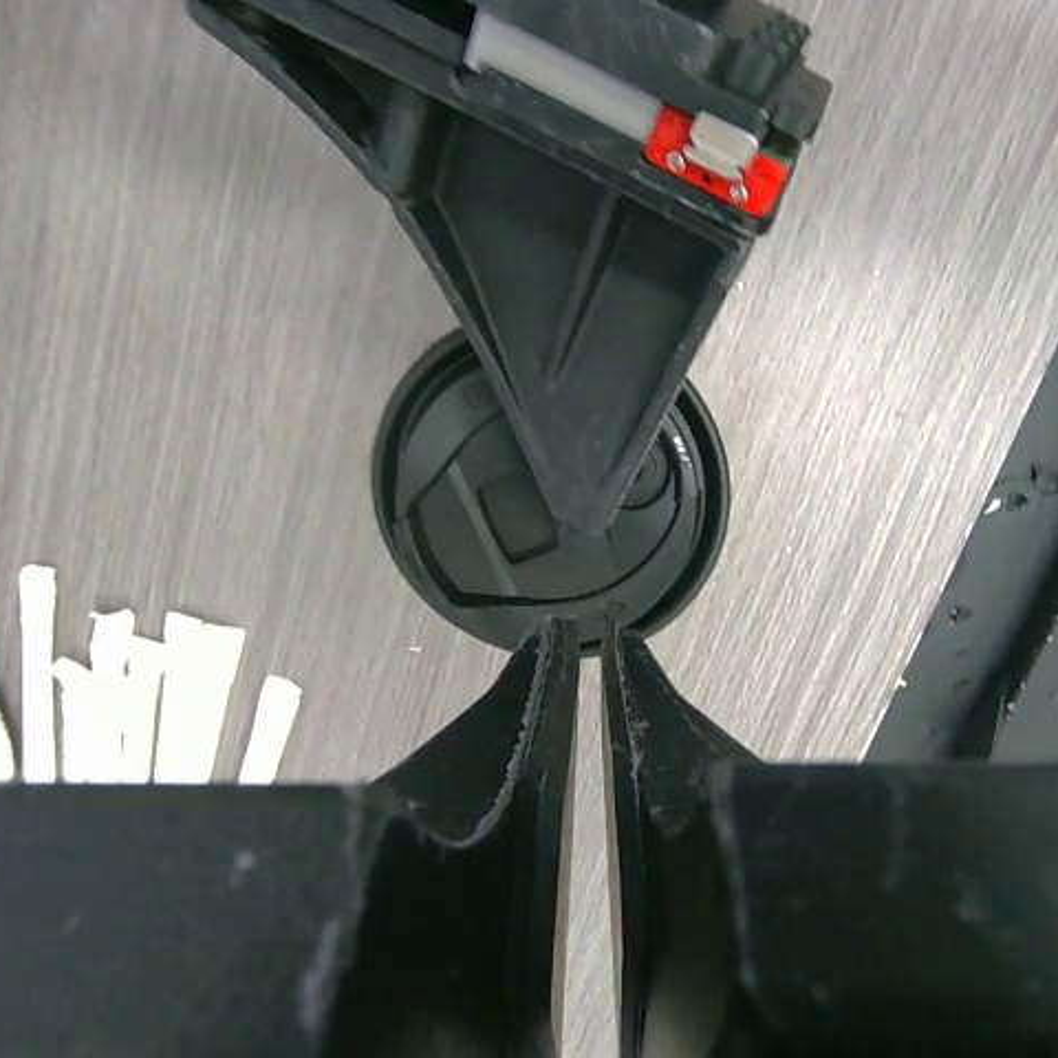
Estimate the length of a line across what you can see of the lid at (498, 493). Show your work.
Physical size ≈ 8.7 cm
Opposite edges: (371, 464), (721, 545)
Size in pixels = sqrt((721 - 371)^2 + (545 - 464)^2) = 359 px
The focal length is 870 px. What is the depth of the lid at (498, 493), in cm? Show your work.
Distance = focal length * physical size / size in pixels = 870 * 8.7 / 359 = 21.1 cm
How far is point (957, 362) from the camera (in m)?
0.293
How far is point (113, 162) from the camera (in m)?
0.293
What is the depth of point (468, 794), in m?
0.076
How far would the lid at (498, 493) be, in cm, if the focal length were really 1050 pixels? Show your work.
Distance = focal length * physical size / size in pixels = 1050 * 8.7 / 359 = 25.4 cm
